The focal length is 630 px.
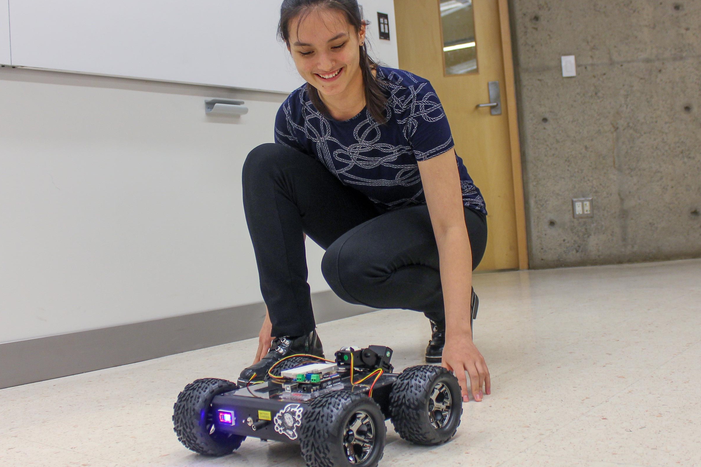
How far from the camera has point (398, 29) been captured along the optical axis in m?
3.86

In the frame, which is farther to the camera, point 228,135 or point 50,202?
point 228,135

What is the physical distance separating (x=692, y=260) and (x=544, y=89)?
1350 mm

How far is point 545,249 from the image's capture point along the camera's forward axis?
3875 mm

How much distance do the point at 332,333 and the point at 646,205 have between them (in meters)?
2.51

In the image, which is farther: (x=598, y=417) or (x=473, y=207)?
(x=473, y=207)

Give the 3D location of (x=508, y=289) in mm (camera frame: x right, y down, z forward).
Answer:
(756, 265, 2981)

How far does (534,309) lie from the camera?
2289 mm

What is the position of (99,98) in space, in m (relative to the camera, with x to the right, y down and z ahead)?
(-0.76, -0.41, 1.91)

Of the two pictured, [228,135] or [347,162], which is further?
[228,135]

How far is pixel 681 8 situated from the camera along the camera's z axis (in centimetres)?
376

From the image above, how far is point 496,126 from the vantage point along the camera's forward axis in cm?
388

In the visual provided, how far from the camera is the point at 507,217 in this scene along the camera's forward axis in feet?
12.8

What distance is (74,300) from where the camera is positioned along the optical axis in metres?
1.83

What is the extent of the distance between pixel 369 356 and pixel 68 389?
100 cm

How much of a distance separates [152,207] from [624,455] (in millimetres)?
1590

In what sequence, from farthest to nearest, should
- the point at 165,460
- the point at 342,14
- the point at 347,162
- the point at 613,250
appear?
1. the point at 613,250
2. the point at 347,162
3. the point at 342,14
4. the point at 165,460

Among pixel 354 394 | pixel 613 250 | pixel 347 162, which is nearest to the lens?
pixel 354 394

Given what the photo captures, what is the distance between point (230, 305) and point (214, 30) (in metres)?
0.96

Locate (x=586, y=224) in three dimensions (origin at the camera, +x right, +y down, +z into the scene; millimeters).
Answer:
(1451, -54, 3832)

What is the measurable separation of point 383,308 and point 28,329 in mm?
1002

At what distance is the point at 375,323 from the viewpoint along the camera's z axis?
2298 mm

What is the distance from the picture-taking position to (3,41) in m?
1.68
